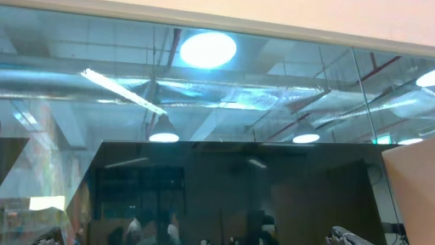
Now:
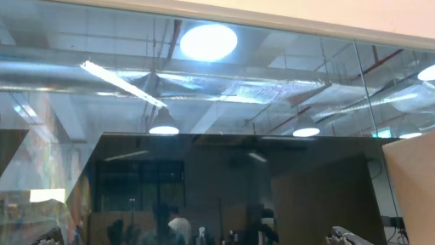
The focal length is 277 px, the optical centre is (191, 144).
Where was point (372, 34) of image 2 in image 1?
[370, 41]
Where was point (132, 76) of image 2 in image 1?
[133, 84]
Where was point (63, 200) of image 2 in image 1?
[63, 207]
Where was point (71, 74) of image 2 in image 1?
[72, 82]
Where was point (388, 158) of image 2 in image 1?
[388, 164]
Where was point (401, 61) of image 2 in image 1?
[399, 68]
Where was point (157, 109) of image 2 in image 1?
[157, 116]
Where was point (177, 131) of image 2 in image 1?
[177, 138]
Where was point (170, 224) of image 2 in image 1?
[170, 231]
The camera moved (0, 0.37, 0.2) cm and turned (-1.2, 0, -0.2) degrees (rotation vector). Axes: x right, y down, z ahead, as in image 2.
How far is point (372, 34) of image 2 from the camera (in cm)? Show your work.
Same point in image 1: (370, 41)
Lens distortion: small
With the camera's turn undone = (370, 41) rotated by (1.2, 0, 0.2) degrees = (372, 35)
Shift in y = 35 - 34 = 1 px, too small to triangulate
Estimated depth ≈ 98.6 cm
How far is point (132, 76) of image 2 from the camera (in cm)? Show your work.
Same point in image 1: (133, 84)
Lens distortion: small
With the camera's turn undone = (133, 84) rotated by (1.2, 0, 0.2) degrees = (133, 78)
Shift in y = 78 - 76 = 2 px, too small to triangulate
Estimated depth ≈ 91.8 cm
